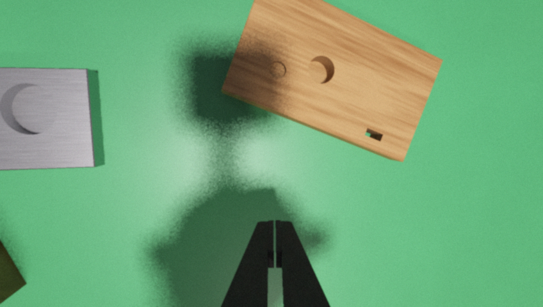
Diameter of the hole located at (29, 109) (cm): 2.3
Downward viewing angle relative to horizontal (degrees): 80
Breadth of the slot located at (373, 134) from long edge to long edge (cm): 0.4
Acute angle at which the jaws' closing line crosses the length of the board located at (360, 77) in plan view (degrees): 21
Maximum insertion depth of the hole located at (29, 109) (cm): 0.7
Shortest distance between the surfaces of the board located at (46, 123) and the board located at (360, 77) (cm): 6.1
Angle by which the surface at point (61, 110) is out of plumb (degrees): 90
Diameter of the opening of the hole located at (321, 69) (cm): 1.4
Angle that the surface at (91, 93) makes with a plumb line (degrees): 2
